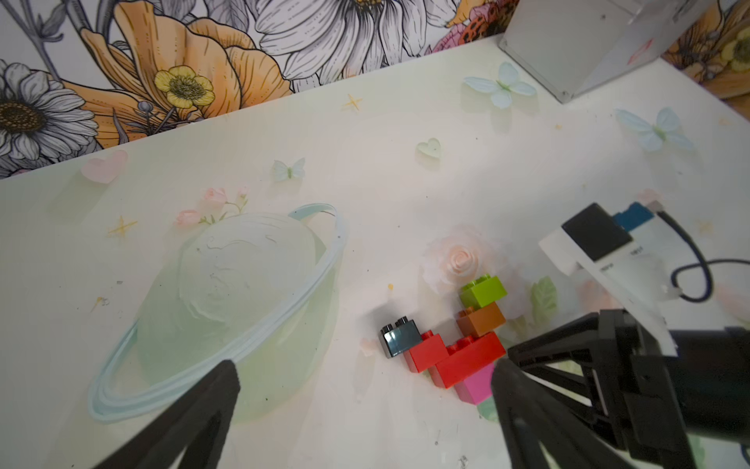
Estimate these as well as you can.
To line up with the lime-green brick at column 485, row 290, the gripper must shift right.
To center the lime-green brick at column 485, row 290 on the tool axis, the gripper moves 11.7 cm to the right and 8.1 cm down.
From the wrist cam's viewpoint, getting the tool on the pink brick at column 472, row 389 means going down.
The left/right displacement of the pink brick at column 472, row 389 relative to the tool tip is 9.0 cm to the right.
